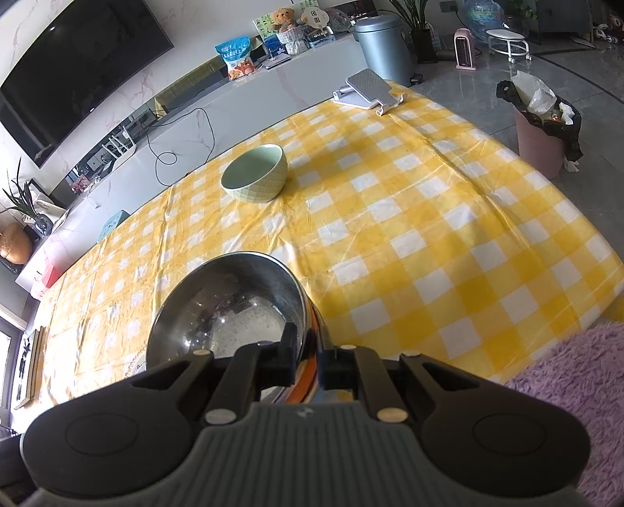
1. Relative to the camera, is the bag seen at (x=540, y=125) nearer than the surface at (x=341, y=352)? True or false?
false
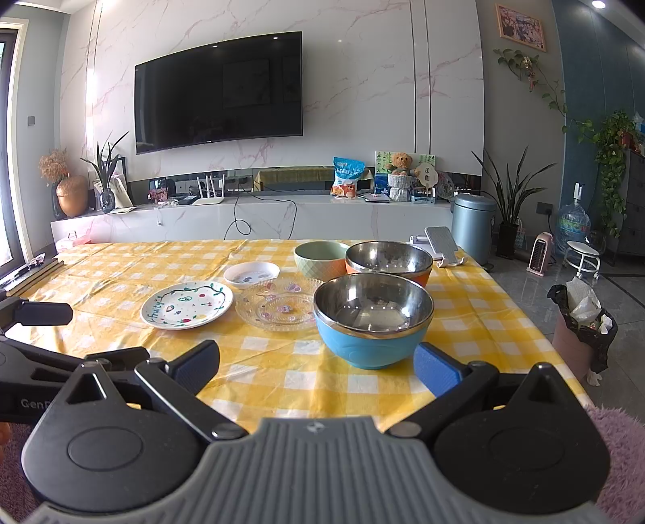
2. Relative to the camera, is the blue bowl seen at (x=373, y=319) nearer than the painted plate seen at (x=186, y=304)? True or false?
true
